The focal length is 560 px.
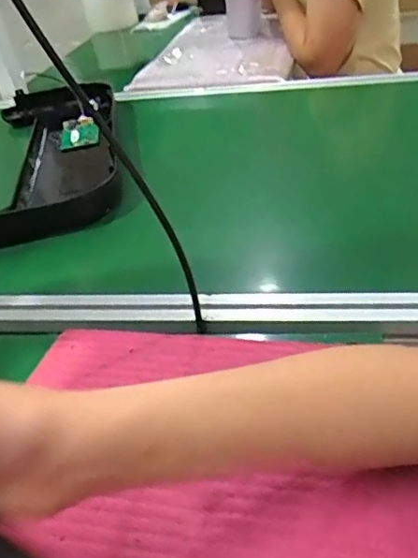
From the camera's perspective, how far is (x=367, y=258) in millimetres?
1507

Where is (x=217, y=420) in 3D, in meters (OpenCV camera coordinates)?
(0.005, 0.068, 0.273)

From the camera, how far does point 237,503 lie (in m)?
0.366

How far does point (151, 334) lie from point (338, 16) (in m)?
0.858

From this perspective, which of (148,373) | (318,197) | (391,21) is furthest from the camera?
(318,197)

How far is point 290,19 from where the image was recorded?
1146 mm

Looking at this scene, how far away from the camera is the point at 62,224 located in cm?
74.3

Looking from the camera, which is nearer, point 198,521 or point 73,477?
point 73,477

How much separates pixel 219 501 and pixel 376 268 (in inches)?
48.85

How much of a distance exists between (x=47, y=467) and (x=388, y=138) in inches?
41.21

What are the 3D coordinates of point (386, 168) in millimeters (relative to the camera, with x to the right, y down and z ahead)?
(396, -246, 1214)

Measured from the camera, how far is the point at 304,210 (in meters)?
1.456

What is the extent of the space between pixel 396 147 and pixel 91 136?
0.612 meters

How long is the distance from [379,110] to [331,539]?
888 mm

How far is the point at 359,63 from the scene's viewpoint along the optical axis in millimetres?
1183

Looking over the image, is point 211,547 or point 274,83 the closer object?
point 211,547

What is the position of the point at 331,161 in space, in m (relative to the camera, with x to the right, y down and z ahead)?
(0.281, -0.270, 1.261)

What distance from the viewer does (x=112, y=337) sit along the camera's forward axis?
52.8 cm

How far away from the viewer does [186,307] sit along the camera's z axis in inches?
21.53

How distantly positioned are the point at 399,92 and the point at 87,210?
60.3cm

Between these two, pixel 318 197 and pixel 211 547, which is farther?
pixel 318 197

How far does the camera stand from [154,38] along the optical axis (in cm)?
168.4

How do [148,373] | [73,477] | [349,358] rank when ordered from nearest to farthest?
[73,477], [349,358], [148,373]
